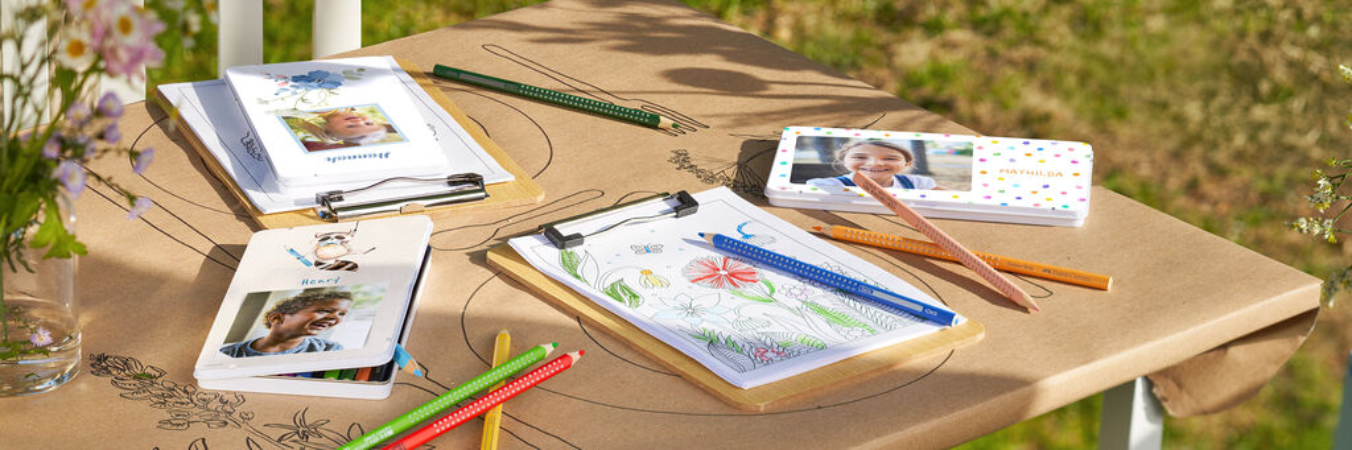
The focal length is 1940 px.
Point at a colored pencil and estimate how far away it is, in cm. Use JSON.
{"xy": [986, 256], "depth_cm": 111.8}
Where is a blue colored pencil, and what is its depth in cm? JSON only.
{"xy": [832, 279], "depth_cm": 107.6}
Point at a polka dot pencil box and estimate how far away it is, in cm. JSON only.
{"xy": [936, 173], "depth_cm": 121.1}
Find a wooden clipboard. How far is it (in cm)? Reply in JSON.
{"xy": [699, 370], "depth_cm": 99.8}
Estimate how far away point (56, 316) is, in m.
0.980
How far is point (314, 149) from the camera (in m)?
1.179
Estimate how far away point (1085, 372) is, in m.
1.023
